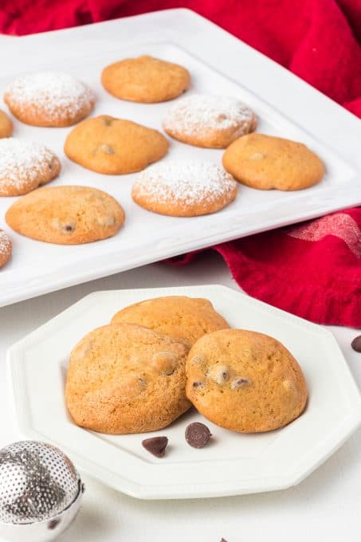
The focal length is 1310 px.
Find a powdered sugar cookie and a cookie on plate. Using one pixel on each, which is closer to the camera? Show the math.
Powdered sugar cookie: pixel (184, 188), depth ~ 75.0 cm
Cookie on plate: pixel (126, 379), depth ~ 59.8 cm
Comparison: 59.8 < 75.0
Closer: cookie on plate
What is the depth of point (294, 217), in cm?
74.9
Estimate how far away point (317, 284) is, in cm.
71.7
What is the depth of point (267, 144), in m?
0.80
